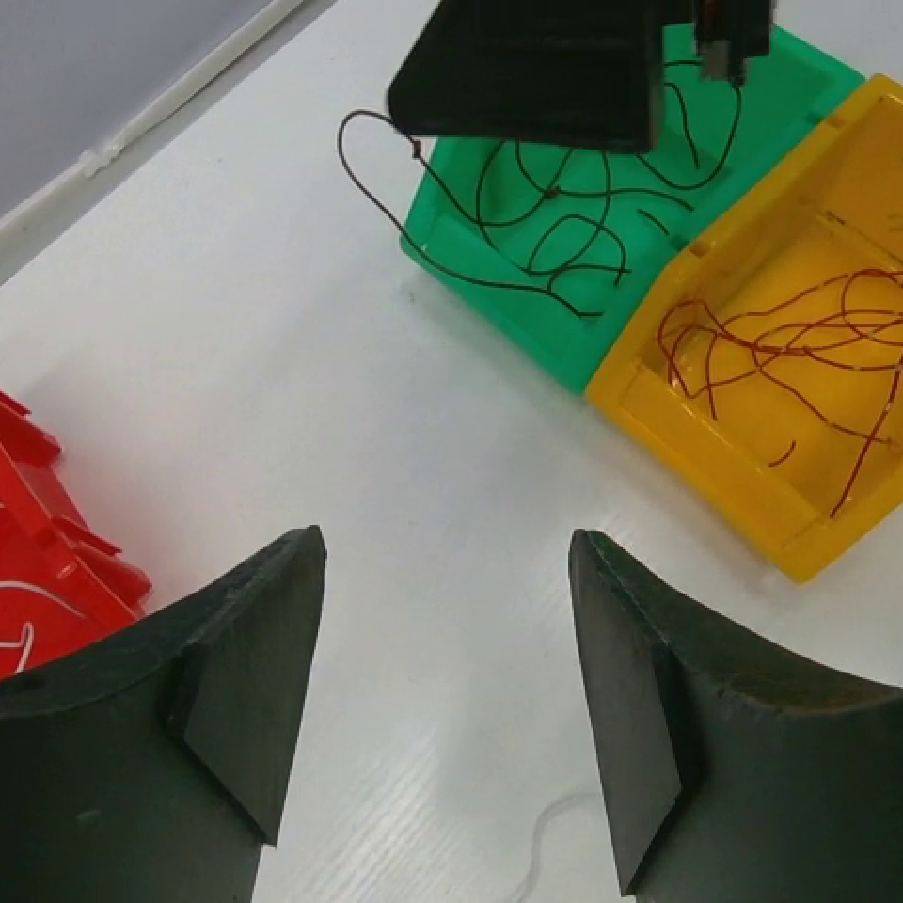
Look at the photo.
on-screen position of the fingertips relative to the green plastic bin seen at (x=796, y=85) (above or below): below
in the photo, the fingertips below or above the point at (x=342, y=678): above
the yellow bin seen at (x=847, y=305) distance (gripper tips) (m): 0.295
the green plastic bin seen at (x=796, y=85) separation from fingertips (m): 0.298
